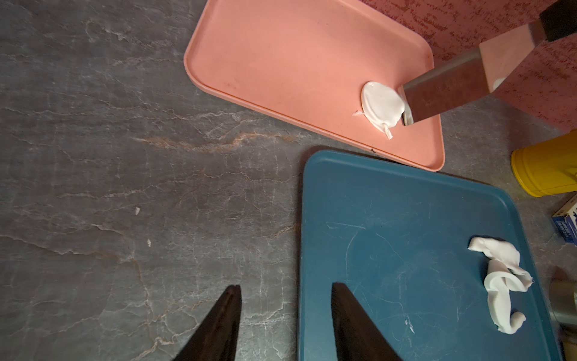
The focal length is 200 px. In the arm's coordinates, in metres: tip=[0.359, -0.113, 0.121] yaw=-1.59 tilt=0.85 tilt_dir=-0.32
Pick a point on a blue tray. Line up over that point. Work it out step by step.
Blue tray: pixel (391, 220)
Where the gripper would land: (249, 273)
Gap right in the image ≈ 0.176 m
Gap up in the image ≈ 0.054 m
Image right, in the arm's axes = (cos(yaw), sin(yaw)) = (cos(-1.59), sin(-1.59)) = (-0.019, -1.000)
Image up, in the arm's axes = (-sin(yaw), cos(yaw)) = (1.000, -0.019)
Move = gap right * image right + gap up * image up = 0.176 * (-0.019, -1.000) + 0.054 * (1.000, -0.019) = (0.051, -0.177) m
Goal = tip + move = (0.359, -0.113) + (0.051, -0.177) = (0.410, -0.290) m
Distance to move = sqrt(0.051^2 + (-0.177)^2) = 0.184 m
Lined up before the move (within 0.02 m)? 0.184 >= 0.02, so no
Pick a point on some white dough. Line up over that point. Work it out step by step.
White dough: pixel (381, 102)
Where the gripper would land: (249, 273)
Gap right in the image ≈ 0.190 m
Gap up in the image ≈ 0.223 m
Image right, in the arm's axes = (cos(yaw), sin(yaw)) = (cos(-1.59), sin(-1.59)) = (-0.019, -1.000)
Image up, in the arm's axes = (-sin(yaw), cos(yaw)) = (1.000, -0.019)
Move = gap right * image right + gap up * image up = 0.190 * (-0.019, -1.000) + 0.223 * (1.000, -0.019) = (0.219, -0.194) m
Goal = tip + move = (0.359, -0.113) + (0.219, -0.194) = (0.578, -0.307) m
Distance to move = sqrt(0.219^2 + (-0.194)^2) = 0.293 m
Lined up before the move (within 0.02 m)? 0.293 >= 0.02, so no
